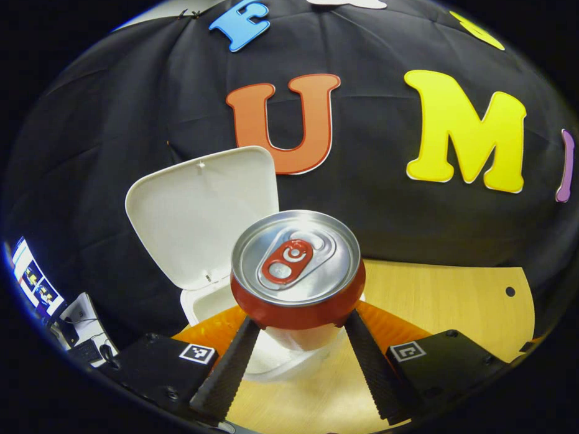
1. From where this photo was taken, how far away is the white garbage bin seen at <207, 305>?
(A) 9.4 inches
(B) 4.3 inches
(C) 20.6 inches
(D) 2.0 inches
(A) 9.4 inches
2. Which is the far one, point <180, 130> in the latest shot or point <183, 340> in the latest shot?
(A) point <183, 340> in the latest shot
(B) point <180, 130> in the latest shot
(B) point <180, 130> in the latest shot
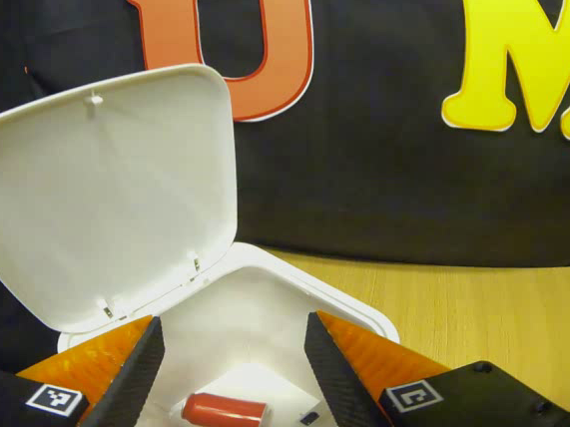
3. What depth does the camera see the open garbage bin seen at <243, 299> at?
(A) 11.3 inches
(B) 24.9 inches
(A) 11.3 inches
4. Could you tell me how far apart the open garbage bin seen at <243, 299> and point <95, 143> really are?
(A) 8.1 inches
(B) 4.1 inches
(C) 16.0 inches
(A) 8.1 inches
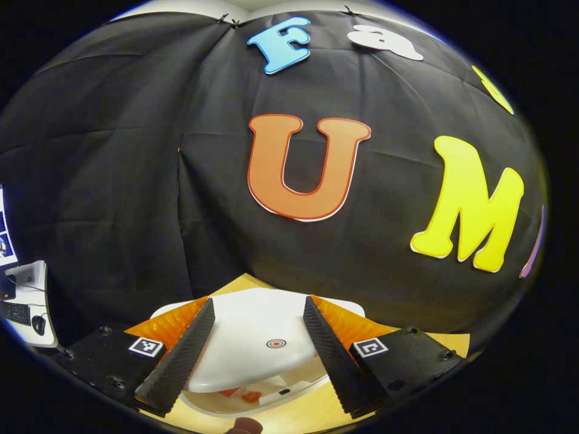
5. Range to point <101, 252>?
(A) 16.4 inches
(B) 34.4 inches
(A) 16.4 inches
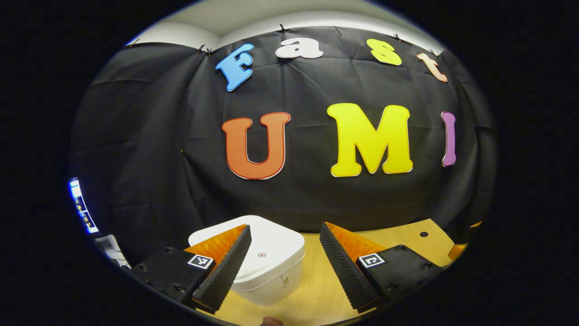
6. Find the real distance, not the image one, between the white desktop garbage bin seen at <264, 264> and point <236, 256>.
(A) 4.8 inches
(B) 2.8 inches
(A) 4.8 inches
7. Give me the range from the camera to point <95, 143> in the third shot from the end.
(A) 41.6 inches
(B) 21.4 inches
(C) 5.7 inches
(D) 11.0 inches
(C) 5.7 inches
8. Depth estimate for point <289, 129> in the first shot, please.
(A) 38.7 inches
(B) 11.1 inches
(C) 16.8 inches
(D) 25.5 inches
(C) 16.8 inches
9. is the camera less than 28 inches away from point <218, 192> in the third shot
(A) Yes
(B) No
(A) Yes
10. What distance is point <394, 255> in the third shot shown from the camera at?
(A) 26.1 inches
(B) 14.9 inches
(B) 14.9 inches
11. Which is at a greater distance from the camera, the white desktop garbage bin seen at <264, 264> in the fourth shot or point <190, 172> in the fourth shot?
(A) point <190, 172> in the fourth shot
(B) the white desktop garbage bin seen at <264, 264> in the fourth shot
(A) point <190, 172> in the fourth shot
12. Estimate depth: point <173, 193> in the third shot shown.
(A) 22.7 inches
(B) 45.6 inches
(A) 22.7 inches
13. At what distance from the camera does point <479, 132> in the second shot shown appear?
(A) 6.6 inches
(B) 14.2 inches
(B) 14.2 inches
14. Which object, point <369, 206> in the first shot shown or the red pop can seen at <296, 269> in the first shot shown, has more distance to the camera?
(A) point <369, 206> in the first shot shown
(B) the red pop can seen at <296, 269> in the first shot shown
(A) point <369, 206> in the first shot shown
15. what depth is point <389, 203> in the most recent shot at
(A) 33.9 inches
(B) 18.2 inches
(B) 18.2 inches
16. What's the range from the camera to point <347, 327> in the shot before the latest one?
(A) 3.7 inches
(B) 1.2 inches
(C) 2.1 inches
(A) 3.7 inches
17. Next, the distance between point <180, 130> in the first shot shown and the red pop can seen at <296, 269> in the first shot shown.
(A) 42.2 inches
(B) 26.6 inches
(B) 26.6 inches
